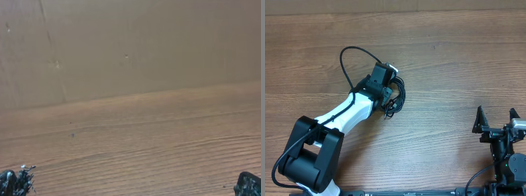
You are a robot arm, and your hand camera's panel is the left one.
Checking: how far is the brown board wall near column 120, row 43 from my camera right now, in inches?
22.8 in
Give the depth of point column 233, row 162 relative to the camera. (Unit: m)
0.340 m
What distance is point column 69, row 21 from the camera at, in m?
0.551 m
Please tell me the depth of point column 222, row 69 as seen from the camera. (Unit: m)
0.617 m
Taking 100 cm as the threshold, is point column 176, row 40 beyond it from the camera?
no
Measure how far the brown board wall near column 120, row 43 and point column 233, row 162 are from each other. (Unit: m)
0.391 m
